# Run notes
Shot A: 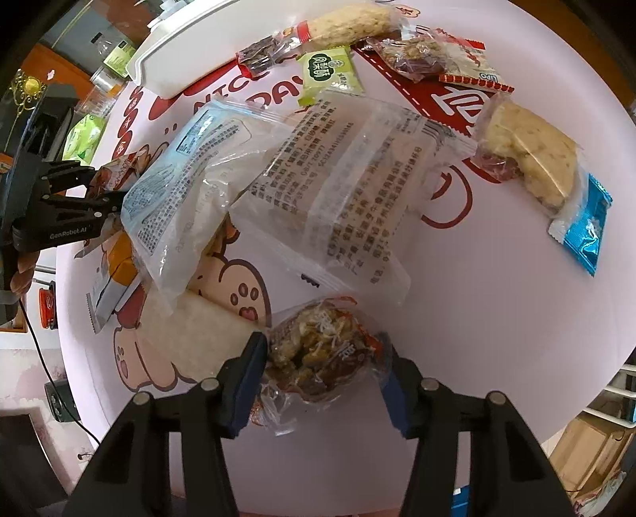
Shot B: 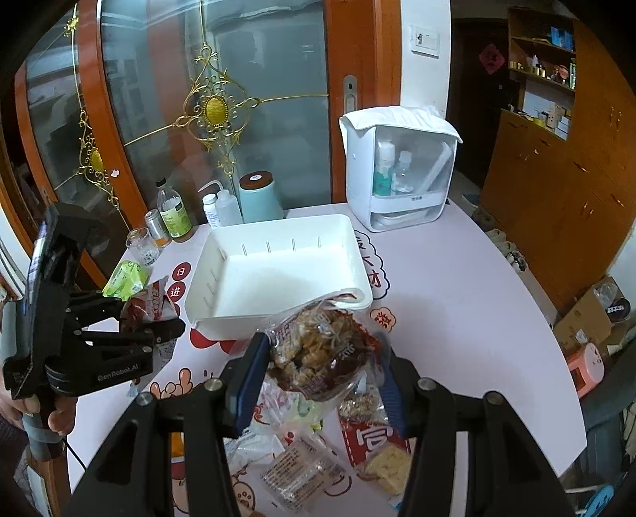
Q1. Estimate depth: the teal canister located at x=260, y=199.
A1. 57.1 centimetres.

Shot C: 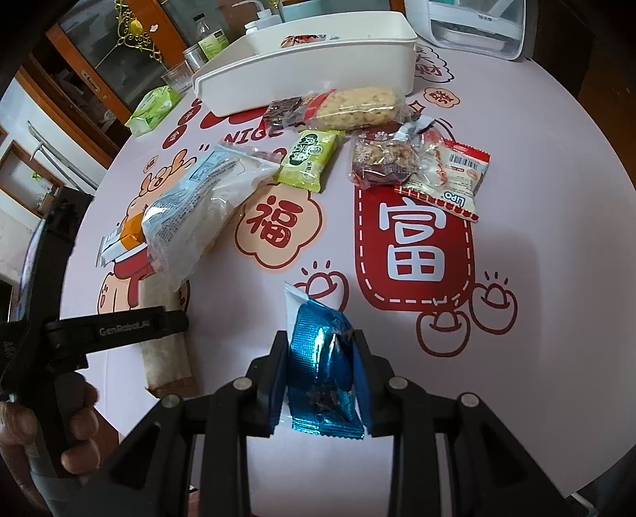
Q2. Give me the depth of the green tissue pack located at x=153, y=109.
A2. 38.3 centimetres.

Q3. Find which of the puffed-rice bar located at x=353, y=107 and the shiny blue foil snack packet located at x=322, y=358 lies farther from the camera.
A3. The puffed-rice bar.

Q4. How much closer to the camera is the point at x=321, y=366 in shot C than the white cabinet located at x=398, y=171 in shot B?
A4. 41.3 centimetres.

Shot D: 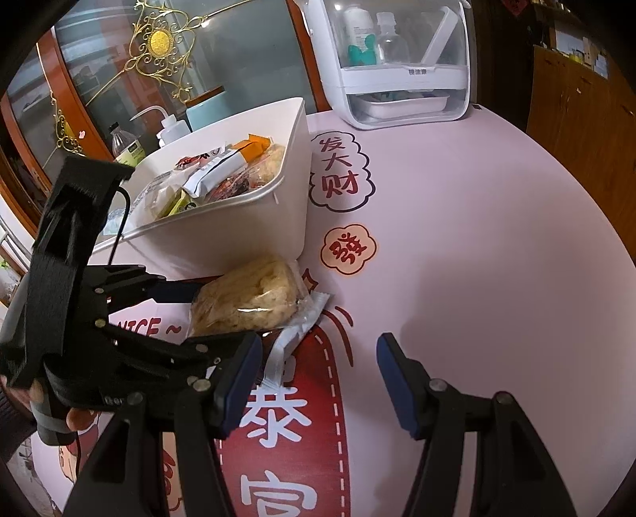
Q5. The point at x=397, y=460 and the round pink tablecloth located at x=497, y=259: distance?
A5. 17.9 centimetres.

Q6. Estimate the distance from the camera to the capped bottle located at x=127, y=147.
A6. 38.7 centimetres.

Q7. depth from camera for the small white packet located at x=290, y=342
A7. 16.1 centimetres.

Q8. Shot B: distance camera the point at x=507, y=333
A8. 38.2 centimetres.

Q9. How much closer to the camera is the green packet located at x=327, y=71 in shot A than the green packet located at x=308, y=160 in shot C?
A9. 6.1 centimetres.

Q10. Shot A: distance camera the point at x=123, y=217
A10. 14.3 centimetres.

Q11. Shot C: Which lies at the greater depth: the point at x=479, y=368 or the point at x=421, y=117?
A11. The point at x=421, y=117.

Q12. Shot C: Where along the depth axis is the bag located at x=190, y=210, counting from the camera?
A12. 19.5 centimetres.

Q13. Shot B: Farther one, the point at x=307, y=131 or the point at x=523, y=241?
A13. The point at x=523, y=241.

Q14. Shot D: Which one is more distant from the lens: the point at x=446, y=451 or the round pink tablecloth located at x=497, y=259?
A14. The round pink tablecloth located at x=497, y=259.

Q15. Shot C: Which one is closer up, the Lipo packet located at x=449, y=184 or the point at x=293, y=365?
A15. The point at x=293, y=365.

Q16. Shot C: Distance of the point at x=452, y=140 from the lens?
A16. 19.4 centimetres.

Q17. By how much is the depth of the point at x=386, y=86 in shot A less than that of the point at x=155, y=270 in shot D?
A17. 7.1 centimetres.

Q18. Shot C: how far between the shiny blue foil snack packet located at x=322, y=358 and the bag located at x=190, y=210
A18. 17.9 centimetres.

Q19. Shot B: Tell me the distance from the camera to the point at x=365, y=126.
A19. 40.7 centimetres.

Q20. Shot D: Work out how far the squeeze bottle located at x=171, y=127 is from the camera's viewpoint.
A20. 36.0 centimetres.

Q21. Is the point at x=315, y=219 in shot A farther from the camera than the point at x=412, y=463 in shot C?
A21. Yes.

